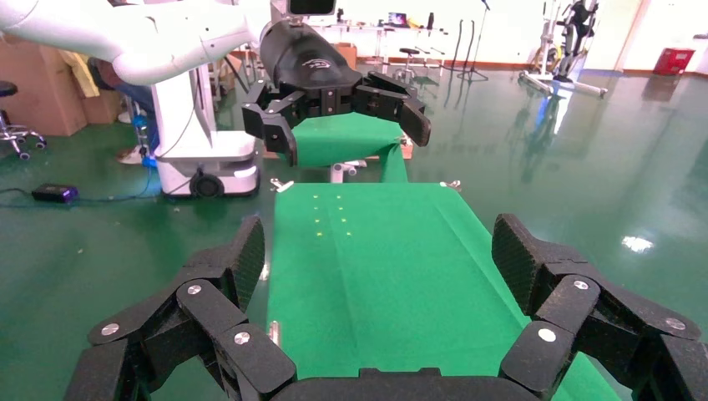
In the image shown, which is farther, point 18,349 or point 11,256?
point 11,256

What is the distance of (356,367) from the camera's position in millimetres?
599

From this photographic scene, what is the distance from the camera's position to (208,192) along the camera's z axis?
6.538 feet

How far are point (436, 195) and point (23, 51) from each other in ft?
9.588

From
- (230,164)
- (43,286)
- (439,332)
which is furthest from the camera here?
(230,164)

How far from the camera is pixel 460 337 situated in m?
0.658

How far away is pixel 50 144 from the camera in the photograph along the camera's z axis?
8.560 ft

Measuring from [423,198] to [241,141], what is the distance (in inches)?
52.98

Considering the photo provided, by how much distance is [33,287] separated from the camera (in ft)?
4.661

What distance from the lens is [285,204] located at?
1030 millimetres

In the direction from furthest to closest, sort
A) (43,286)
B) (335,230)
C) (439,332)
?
(43,286) → (335,230) → (439,332)

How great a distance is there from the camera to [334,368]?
59.8cm

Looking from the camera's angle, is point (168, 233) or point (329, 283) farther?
point (168, 233)

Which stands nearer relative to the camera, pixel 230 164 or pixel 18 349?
pixel 18 349

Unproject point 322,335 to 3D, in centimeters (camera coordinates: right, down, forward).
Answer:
(-6.0, 23.4, 65.1)

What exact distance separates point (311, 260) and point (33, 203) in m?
1.978

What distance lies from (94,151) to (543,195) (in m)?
3.049

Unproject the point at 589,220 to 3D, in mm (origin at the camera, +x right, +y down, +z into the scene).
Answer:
(1352, 95, 2101)

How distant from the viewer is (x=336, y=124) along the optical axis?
1597mm

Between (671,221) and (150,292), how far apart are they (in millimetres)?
2731

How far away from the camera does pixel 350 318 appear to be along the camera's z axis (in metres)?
0.689

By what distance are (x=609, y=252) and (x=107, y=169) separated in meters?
2.946

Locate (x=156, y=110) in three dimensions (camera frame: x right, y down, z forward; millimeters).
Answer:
(-978, -459, 1769)
